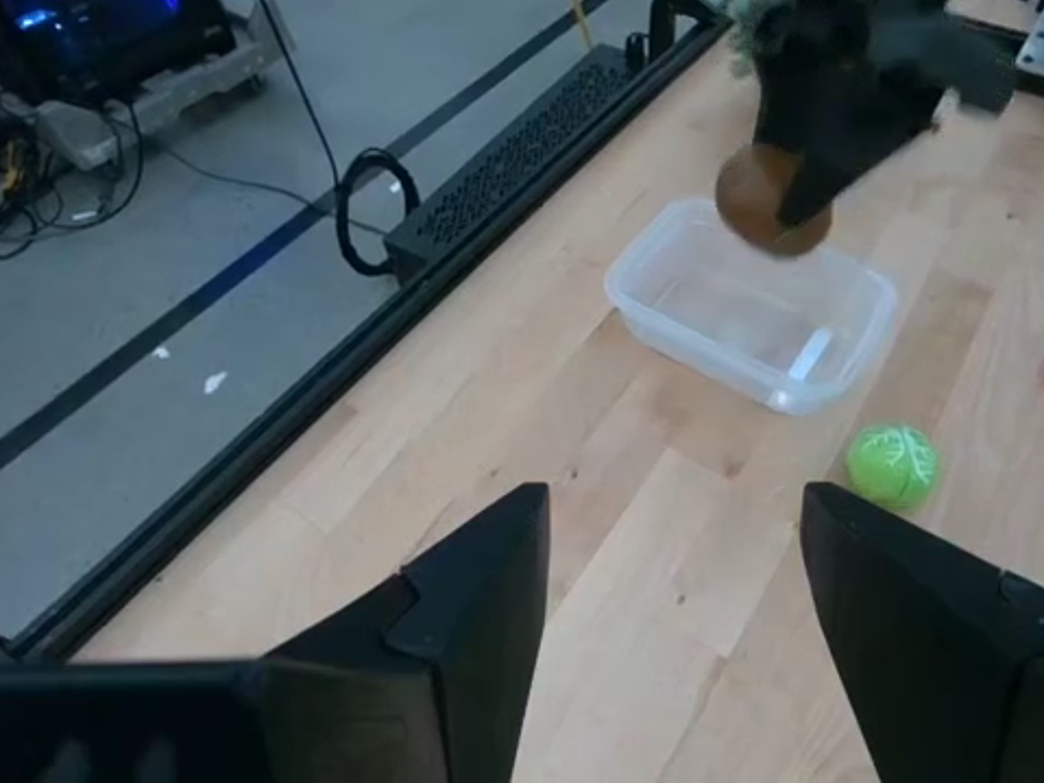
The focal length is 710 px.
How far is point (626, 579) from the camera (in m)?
0.401
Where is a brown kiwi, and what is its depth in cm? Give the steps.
Pixel: (755, 173)
Edge pixels: (737, 150), (801, 255)
Size in the image = √((801 - 737)² + (255 - 150)²) = 123 px
True size ≈ 6.3 cm
Distance from the camera = focal length · true size / size in the image = 710 · 6.3 / 123 = 36.4 cm
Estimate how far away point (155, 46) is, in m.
1.890
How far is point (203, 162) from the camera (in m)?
1.938
